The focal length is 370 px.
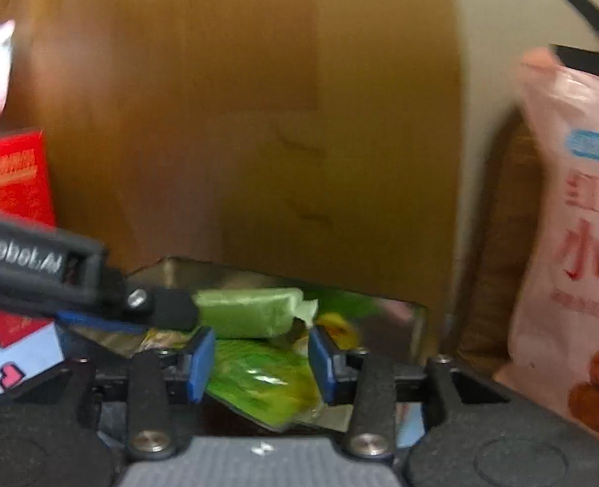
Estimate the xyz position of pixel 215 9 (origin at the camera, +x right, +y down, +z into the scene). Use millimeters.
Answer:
(-54, -163, 216)

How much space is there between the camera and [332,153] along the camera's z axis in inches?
9.29

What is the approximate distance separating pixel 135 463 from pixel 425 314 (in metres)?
0.198

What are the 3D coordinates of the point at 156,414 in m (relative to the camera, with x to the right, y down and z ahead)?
(-0.027, 0.034, 0.063)

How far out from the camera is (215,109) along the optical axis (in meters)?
0.246

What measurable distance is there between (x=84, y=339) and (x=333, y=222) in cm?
17.7

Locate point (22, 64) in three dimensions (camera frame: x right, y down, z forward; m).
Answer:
(-0.306, -0.207, 0.294)

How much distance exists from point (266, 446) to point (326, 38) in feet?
0.715

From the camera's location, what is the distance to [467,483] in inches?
1.73

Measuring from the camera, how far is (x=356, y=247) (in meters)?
0.264

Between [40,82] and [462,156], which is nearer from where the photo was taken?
[462,156]

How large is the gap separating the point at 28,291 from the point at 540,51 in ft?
0.857

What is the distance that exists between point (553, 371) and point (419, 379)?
6.06 inches

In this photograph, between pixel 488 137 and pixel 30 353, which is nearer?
pixel 488 137

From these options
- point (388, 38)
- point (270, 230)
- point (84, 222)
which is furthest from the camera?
point (84, 222)

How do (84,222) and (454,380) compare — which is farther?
(84,222)

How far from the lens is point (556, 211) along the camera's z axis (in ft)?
0.554

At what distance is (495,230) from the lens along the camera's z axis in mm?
229

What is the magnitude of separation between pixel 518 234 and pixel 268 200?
178 millimetres

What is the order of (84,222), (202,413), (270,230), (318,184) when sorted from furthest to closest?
(84,222) > (270,230) > (318,184) > (202,413)

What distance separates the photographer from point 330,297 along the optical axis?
24.0 cm

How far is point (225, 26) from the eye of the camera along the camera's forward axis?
21.8 cm

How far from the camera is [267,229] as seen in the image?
0.909ft
